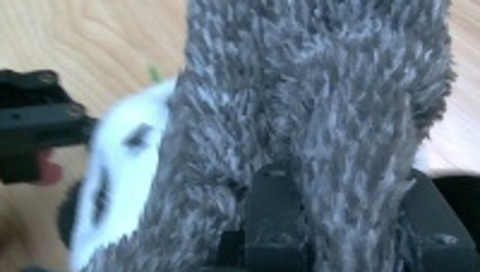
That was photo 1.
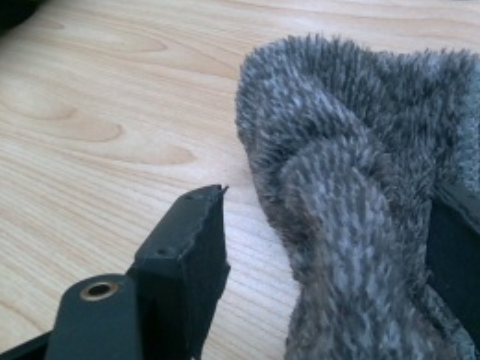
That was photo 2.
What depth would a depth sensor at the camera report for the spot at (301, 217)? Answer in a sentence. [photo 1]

The range from the camera to the spot at (301, 217) is 8.2 centimetres.

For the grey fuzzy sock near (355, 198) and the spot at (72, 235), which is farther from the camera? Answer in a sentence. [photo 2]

Of the two, the grey fuzzy sock near (355, 198) and the spot at (72, 235), the farther is the spot at (72, 235).

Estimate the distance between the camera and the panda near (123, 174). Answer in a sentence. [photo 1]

In camera coordinates, the panda near (123, 174) has a depth of 15.7 centimetres.

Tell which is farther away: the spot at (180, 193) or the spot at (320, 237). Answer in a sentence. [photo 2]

Of the spot at (180, 193) and the spot at (320, 237), the more remote from the camera is the spot at (180, 193).

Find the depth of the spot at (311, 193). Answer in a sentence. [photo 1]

The range from the camera to the spot at (311, 193) is 8.3 centimetres.

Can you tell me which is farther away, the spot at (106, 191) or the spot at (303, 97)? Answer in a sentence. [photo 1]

Of the spot at (106, 191) and the spot at (303, 97), the more distant from the viewpoint is the spot at (106, 191).

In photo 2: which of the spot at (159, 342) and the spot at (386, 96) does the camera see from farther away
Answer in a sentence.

Seen from the camera, of the spot at (159, 342) and the spot at (386, 96) the further one is the spot at (386, 96).

